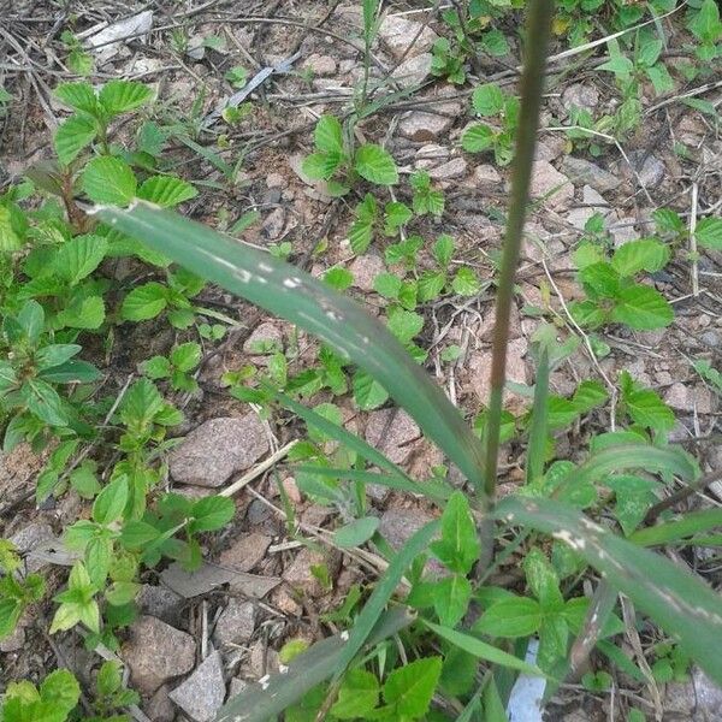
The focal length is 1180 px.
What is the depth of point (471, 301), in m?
0.730
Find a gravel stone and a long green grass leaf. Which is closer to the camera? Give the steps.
Gravel stone: pixel (218, 450), depth ≈ 68.3 cm
Long green grass leaf: pixel (311, 317), depth ≈ 45.3 cm
Compare the depths: 45.3 < 68.3
Closer to the camera: long green grass leaf
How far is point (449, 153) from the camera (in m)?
0.803
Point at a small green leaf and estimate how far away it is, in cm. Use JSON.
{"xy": [457, 536], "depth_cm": 55.7}
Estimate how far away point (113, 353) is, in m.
0.722
